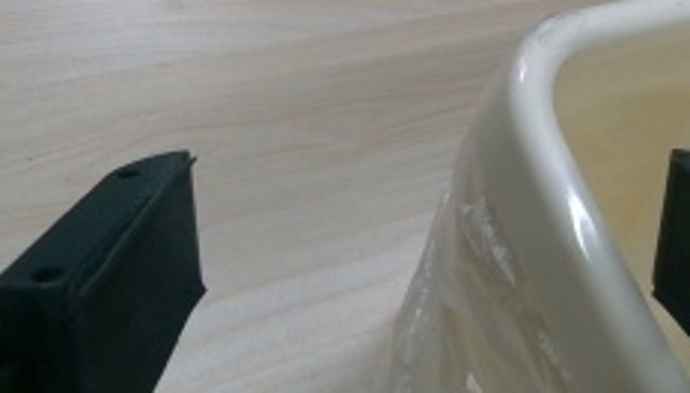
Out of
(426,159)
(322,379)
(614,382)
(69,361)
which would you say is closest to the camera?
(69,361)

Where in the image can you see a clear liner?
(465, 382)

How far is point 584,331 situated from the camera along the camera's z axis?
0.323 feet

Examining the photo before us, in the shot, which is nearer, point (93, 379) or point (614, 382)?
point (93, 379)

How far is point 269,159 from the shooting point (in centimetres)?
27.7

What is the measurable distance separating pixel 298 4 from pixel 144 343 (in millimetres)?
264

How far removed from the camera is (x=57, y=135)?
26.9cm

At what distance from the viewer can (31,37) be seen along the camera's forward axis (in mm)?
291

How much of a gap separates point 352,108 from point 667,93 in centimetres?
15.7

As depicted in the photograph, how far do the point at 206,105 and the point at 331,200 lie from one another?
7.0 cm

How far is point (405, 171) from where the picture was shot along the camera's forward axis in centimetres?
28.3

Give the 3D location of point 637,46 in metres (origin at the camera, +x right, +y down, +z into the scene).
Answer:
(0.064, -0.033, 0.136)

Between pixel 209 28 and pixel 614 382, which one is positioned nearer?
pixel 614 382

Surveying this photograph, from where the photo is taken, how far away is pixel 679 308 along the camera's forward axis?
0.093 metres

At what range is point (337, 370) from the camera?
240 mm

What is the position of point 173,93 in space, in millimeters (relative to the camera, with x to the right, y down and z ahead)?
(-75, -45, 286)

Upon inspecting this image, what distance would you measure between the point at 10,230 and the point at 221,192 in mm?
78

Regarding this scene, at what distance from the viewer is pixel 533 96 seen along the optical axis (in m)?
0.110
